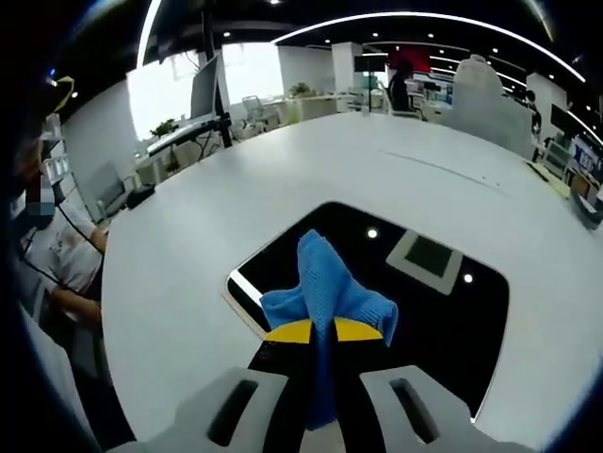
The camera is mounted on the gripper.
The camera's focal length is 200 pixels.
Query: Please report how much more distance separates the camera from point (x=290, y=155) than from the worktop located at (x=188, y=245).
A. 196 mm
B. 372 mm
C. 104 mm
Result: A
Query: How far off is point (x=391, y=127) from whoever took this picture?
A. 270 mm
B. 57 mm
C. 587 mm
D. 124 mm
Result: C
Query: Looking at this photo, would you say the cloth located at (x=325, y=283) is nearer to the camera than point (x=199, y=254)?
A. Yes
B. No
Result: A
Query: Depth to point (x=198, y=214), please.
A. 502 mm
B. 143 mm
C. 268 mm
Result: C
Query: How far is point (x=368, y=72) from me, looking through this camera?
A. 3947 mm
B. 2637 mm
C. 5906 mm
Result: B
Query: So how far is the worktop located at (x=188, y=245) from the cloth located at (x=325, y=283)?
A. 409 mm
B. 280 mm
C. 131 mm
D. 191 mm
Result: D
